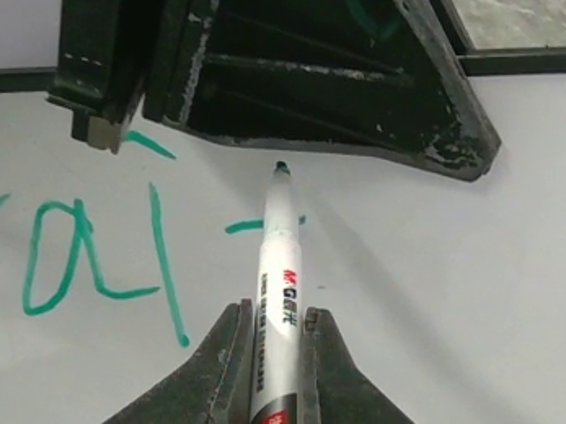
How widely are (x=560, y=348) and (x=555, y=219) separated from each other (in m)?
0.05

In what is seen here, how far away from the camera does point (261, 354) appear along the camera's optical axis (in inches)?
5.26

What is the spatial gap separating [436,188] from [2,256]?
13.7cm

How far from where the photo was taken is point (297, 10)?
0.487ft

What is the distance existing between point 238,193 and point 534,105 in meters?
0.08

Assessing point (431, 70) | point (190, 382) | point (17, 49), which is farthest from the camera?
point (17, 49)

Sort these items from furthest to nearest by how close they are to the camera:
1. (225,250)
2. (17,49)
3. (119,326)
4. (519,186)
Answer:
(17,49) → (119,326) → (225,250) → (519,186)

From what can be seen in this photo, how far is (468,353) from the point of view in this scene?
0.22m

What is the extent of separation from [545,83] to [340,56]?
5.4 cm

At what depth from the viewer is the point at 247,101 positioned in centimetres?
16.6

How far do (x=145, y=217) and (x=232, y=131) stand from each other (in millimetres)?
55

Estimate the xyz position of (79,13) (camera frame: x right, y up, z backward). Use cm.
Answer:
(-3.7, 3.6, -13.1)

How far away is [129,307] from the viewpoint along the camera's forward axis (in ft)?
0.76

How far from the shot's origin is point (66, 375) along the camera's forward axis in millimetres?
253

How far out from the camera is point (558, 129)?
17.9 cm

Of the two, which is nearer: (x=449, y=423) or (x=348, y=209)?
(x=348, y=209)

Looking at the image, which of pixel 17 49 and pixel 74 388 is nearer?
pixel 74 388

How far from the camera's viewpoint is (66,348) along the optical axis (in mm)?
246

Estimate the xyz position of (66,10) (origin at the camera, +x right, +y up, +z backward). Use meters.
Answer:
(-0.039, 0.037, -0.131)

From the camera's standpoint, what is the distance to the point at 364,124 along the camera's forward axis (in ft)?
0.56

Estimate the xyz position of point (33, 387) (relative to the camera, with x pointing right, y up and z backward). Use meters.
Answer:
(-0.091, -0.064, -0.259)

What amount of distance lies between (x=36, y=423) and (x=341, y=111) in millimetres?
180

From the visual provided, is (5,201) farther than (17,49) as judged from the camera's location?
No
